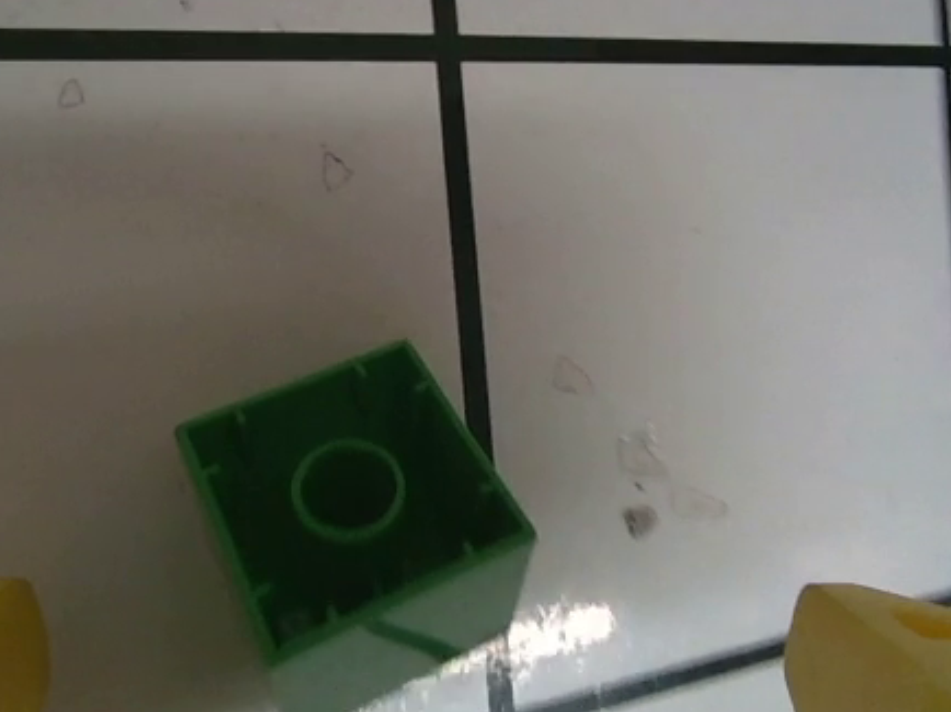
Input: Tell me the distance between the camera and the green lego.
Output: Approximately 10.1 cm.
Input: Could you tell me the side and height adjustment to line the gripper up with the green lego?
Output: Left by 0.5 cm, then up by 0.4 cm.
